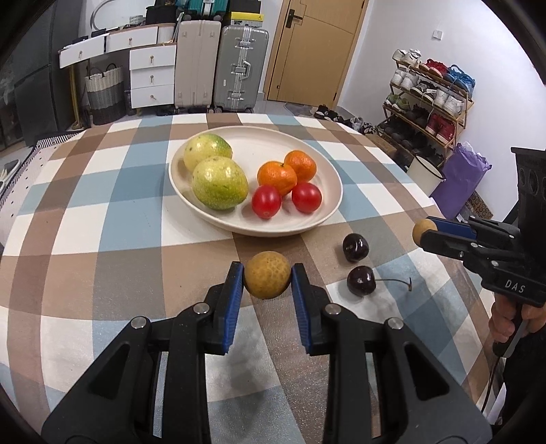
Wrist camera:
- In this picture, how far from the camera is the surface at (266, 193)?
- 8.9 in.
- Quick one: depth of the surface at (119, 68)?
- 46.1 in.
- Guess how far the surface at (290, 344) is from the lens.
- 6.0 in.
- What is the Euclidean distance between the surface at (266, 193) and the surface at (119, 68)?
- 81.2 in.
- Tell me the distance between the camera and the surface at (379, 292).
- 7.9 in.
